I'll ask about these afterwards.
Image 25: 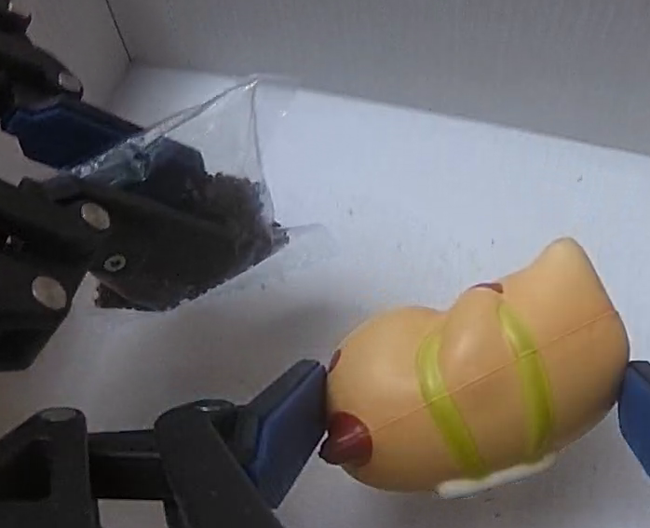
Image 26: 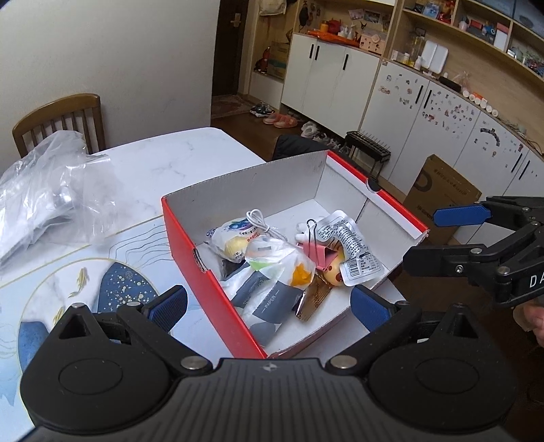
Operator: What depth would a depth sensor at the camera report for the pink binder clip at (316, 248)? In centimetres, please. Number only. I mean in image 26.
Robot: 33.9
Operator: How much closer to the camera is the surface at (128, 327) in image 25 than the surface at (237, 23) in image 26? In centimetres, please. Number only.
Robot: 197.9
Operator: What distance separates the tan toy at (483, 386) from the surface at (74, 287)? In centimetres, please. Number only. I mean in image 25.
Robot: 8.0
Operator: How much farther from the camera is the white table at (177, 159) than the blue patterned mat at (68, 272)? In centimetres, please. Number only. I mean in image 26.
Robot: 22.5
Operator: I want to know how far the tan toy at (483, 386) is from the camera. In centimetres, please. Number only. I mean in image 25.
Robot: 12.8
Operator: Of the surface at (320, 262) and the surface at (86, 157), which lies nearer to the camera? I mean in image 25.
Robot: surface at (86, 157)
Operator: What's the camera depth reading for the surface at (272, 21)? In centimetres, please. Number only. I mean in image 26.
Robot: 221.3
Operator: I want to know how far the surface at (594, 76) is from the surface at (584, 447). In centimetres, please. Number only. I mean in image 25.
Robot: 12.9
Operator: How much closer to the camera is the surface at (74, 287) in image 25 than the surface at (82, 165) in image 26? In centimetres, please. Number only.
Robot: 13.9
